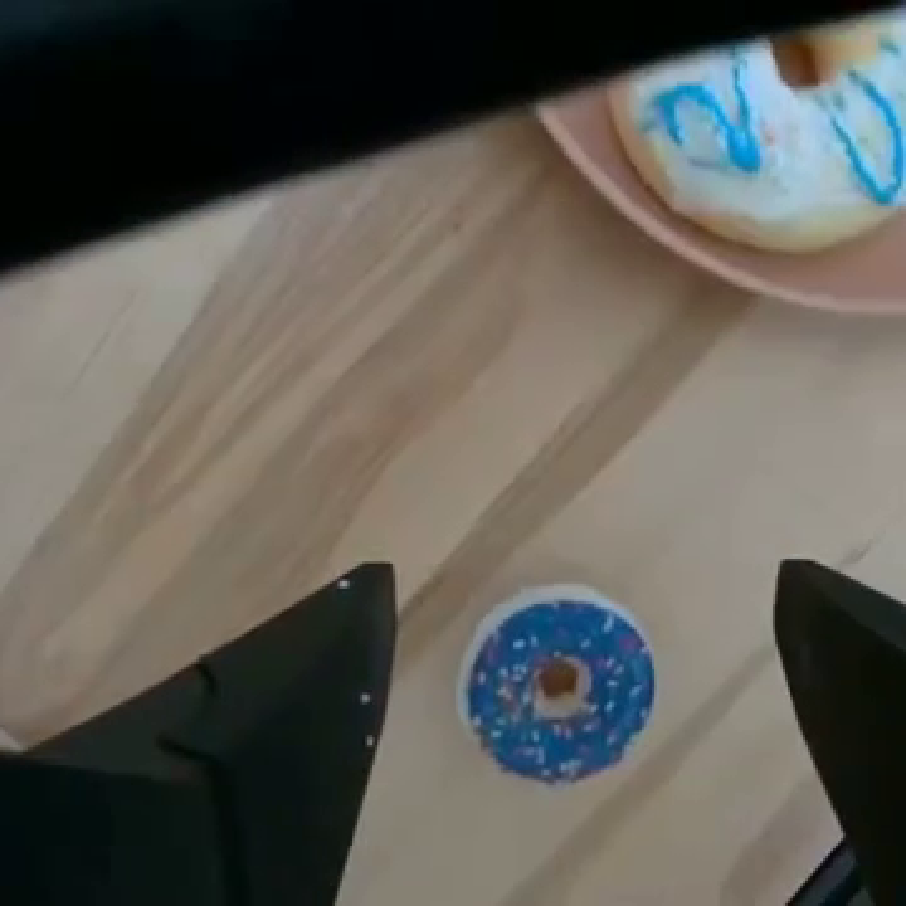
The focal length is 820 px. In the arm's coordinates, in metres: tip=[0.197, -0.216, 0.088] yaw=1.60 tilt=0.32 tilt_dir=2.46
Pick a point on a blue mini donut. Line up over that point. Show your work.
Blue mini donut: pixel (559, 685)
Going straight down, the gripper lands at: (477, 495)
Offset right in the picture ≈ 0.018 m
Offset up in the picture ≈ -0.046 m
Picture right, in the arm's axes = (cos(yaw), sin(yaw)) = (cos(1.60), sin(1.60)) = (-0.029, 1.000)
Picture up, in the arm's axes = (-sin(yaw), cos(yaw)) = (-1.000, -0.029)
Move = offset right × picture right + offset up × picture up = 0.018 × (-0.029, 1.000) + (-0.046) × (-1.000, -0.029) = (0.045, 0.019) m
Target = tip + move = (0.197, -0.216) + (0.045, 0.019) = (0.242, -0.197) m
Length of the move = √(0.045² + 0.019²) = 0.049 m
Already lined up (within 0.02 m)? 0.049 ≥ 0.02, so no
